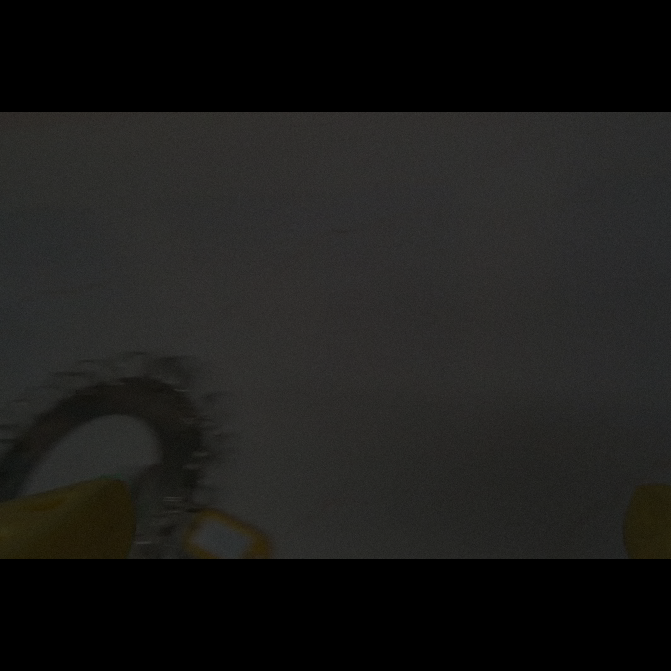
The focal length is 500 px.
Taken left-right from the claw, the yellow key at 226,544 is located 2.9 in left.
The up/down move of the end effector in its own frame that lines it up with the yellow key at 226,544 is 5.2 in down.
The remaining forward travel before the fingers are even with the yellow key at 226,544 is 4.0 in.
